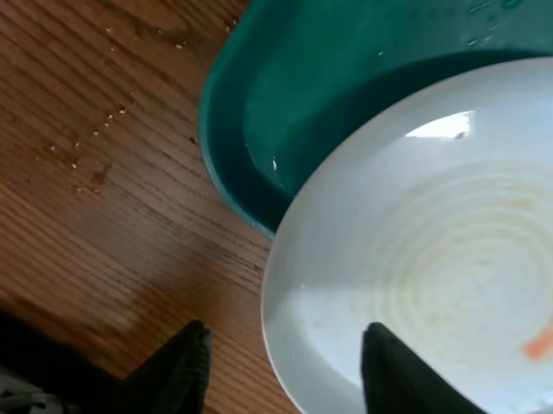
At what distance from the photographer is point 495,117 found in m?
0.13

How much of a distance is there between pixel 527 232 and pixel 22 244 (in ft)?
0.78

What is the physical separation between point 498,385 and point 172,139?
189 mm

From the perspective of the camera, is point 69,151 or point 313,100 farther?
point 69,151

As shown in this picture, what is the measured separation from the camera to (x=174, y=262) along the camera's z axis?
0.19 metres

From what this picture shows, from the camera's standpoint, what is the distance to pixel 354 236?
0.15 m

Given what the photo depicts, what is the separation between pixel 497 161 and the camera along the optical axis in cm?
13.6

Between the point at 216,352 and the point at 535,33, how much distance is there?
21.1 cm

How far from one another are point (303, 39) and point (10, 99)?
0.13 m

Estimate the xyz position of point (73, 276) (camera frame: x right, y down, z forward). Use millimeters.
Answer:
(-109, 37, 202)

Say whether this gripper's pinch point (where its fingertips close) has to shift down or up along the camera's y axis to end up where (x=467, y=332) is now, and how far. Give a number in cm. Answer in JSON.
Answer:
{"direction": "down", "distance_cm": 2.3}

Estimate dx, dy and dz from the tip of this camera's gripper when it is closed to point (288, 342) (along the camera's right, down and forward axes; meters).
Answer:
(0.004, 0.023, 0.062)

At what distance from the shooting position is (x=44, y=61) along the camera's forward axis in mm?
155

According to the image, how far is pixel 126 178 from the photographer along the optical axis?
0.17 m

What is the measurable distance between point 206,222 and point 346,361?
0.09 m

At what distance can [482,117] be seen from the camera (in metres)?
0.13

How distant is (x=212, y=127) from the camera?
0.14 meters

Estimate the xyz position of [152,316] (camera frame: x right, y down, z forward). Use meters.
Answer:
(-0.069, 0.061, 0.208)

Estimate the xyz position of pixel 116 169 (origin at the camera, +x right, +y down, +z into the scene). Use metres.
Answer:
(-0.073, -0.017, 0.172)

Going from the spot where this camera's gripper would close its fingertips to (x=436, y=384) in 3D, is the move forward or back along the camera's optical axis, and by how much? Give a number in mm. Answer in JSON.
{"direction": "back", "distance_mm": 32}

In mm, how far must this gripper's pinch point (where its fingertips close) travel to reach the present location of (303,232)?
49

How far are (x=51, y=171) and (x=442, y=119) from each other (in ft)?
0.56

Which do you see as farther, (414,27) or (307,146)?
(307,146)

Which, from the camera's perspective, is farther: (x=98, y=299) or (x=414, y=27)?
(x=98, y=299)

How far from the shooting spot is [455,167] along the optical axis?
0.14 metres

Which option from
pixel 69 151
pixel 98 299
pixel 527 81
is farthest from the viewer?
pixel 98 299

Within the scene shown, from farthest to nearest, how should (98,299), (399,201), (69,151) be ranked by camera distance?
(98,299)
(69,151)
(399,201)
